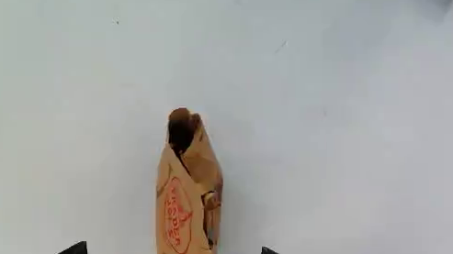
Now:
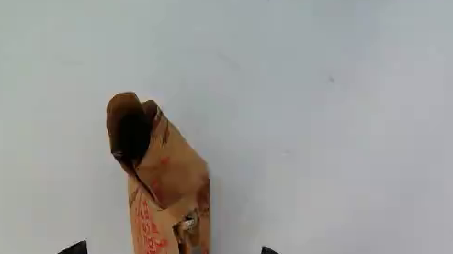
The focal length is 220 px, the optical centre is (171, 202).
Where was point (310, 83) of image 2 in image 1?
[307, 114]
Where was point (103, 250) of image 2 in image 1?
[129, 234]
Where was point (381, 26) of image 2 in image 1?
[368, 74]
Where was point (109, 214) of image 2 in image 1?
[138, 203]
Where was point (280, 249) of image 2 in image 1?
[280, 250]
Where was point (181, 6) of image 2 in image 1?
[211, 50]
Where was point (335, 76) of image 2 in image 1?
[328, 110]
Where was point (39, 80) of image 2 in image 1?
[97, 94]
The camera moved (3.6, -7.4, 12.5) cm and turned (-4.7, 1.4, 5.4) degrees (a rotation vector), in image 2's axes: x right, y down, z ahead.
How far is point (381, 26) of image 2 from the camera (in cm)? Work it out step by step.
In image 1: (368, 74)
Lens distortion: too large to triangulate
Depth by eye ~ 49.3 cm
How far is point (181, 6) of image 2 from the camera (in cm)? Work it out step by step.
In image 1: (211, 50)
Lens distortion: small
Corrected for the turn = (211, 50) rotated by (4.7, -1.4, -5.4) degrees = (192, 19)
Parallax in y = 19 - 6 = 13 px
Pixels from centre = 19 - 202 = -183 px
Depth = (focal length * move down - pixels from centre * move ahead) / parallax = (220 * (-7.4) - (-183) * 12.5) / 13 = (-1628 - (-2287.5)) / 13 = 659.5 / 13 = 50.7 cm
